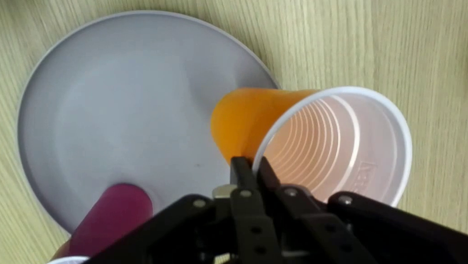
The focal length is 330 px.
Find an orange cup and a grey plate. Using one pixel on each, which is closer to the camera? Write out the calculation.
Orange cup: pixel (330, 134), depth ≈ 20.2 cm
Grey plate: pixel (130, 81), depth ≈ 30.3 cm
Depths: 20.2 < 30.3
Closer: orange cup
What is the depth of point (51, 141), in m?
0.329
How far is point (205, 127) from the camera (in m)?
0.315
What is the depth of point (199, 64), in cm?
29.2
